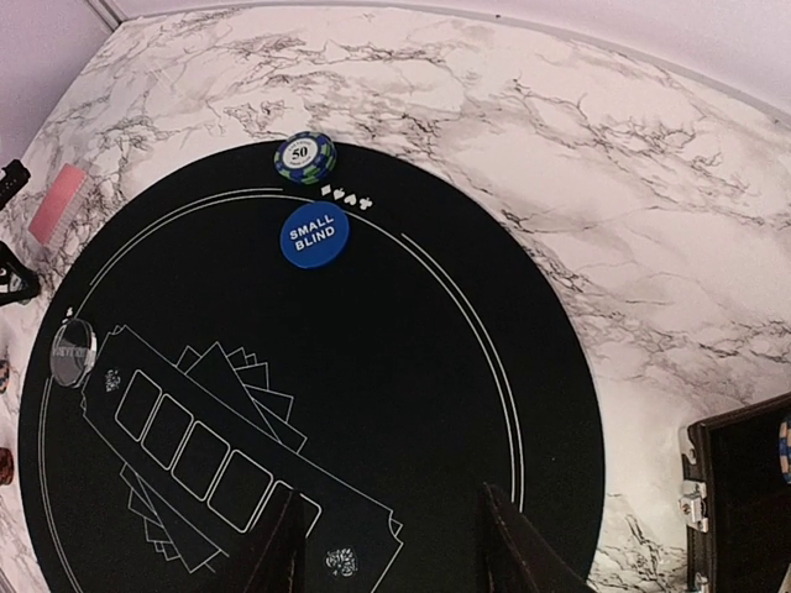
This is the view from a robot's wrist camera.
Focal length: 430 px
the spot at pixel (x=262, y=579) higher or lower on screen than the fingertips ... lower
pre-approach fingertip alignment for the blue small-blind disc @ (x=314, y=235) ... 1.8 inches left; 0.0 inches up
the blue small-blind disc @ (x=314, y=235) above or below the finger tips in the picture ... above
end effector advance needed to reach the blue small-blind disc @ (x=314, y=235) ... 8.0 inches
